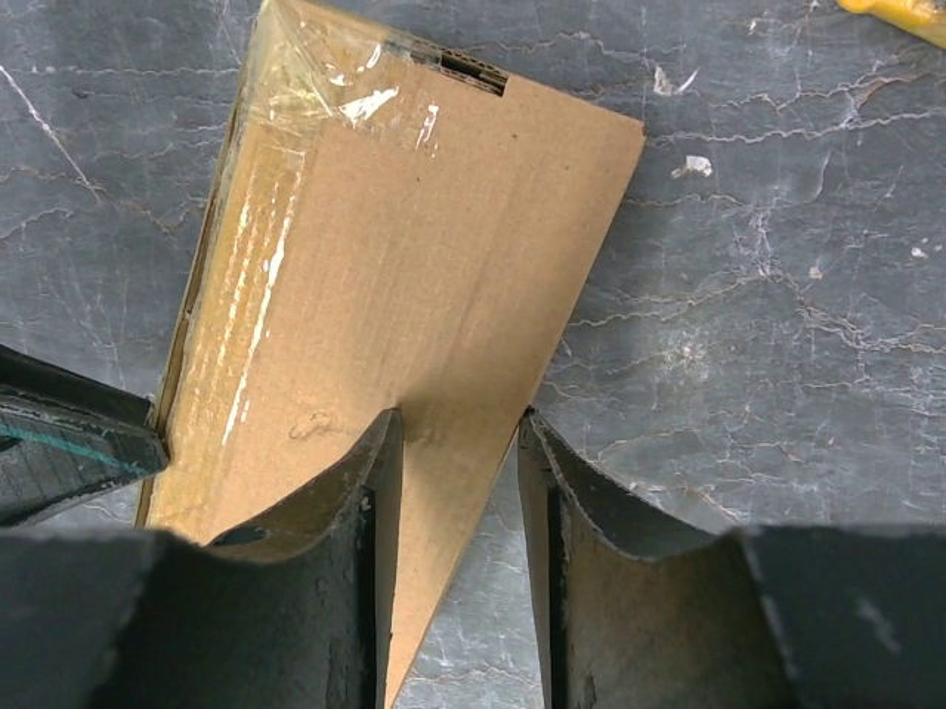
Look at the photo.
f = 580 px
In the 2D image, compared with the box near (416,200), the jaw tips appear lower.
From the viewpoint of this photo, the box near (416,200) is 0.134 metres away.
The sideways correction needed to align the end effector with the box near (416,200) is 0.010 metres to the left.
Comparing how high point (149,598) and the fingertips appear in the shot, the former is lower.
